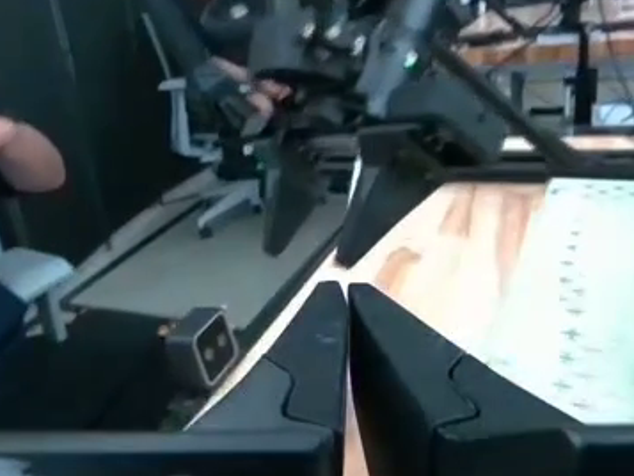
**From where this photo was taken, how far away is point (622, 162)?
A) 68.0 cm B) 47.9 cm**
A

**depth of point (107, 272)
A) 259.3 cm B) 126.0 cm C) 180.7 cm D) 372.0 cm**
A

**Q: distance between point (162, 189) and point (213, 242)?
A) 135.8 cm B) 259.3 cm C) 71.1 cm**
C

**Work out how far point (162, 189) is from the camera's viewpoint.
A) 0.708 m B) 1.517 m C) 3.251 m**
C

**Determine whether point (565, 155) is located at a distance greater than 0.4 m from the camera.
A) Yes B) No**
A

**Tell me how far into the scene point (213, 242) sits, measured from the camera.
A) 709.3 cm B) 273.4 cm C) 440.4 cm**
B

